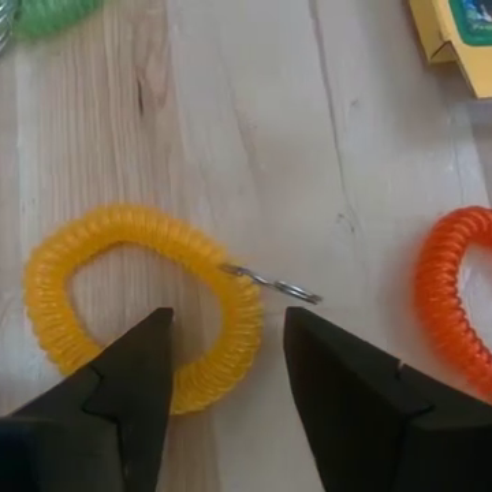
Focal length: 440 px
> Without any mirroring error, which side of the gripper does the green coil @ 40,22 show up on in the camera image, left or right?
left
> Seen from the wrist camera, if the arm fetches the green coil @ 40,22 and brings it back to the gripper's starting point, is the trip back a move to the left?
no
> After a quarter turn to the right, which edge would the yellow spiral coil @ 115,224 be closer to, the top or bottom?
top
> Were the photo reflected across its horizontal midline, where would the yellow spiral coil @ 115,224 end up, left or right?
left
